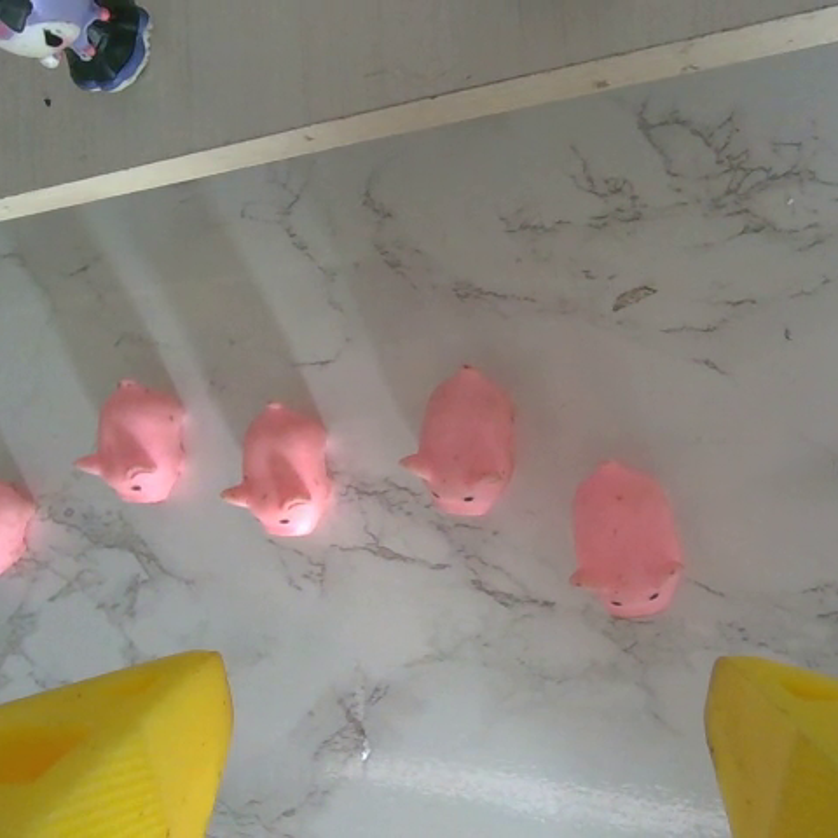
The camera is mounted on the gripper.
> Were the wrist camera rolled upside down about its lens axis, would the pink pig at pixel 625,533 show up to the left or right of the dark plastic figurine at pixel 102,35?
left
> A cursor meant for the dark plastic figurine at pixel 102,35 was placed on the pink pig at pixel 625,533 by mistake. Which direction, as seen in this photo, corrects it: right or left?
left
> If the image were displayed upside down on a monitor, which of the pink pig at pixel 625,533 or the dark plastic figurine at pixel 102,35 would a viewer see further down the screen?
the dark plastic figurine
